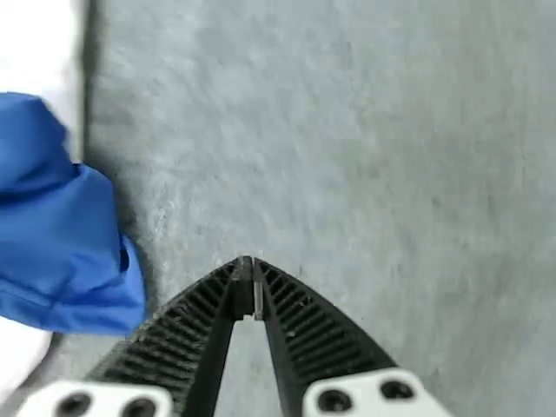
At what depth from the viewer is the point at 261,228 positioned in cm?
25.2

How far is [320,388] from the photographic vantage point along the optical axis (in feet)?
0.241

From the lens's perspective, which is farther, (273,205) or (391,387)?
(273,205)

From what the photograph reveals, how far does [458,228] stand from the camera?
0.840ft

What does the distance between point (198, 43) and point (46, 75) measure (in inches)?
3.68

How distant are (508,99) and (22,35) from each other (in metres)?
0.304

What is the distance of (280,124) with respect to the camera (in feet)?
0.817

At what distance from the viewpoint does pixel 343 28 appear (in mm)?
246

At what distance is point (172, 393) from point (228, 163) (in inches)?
7.21

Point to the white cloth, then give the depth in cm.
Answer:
[38, 44], 23.8 cm

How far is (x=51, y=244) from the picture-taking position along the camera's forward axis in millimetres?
214

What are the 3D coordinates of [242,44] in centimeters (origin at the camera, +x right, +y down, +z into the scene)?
(-1.5, -9.8, 24.5)

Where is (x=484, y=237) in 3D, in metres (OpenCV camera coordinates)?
(0.140, 0.022, 0.257)

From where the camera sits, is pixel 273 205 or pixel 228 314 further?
pixel 273 205

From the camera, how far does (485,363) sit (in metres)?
0.260

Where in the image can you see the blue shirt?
[60,234]

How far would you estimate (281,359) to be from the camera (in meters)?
0.088

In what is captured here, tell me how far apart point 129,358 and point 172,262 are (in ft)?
0.552
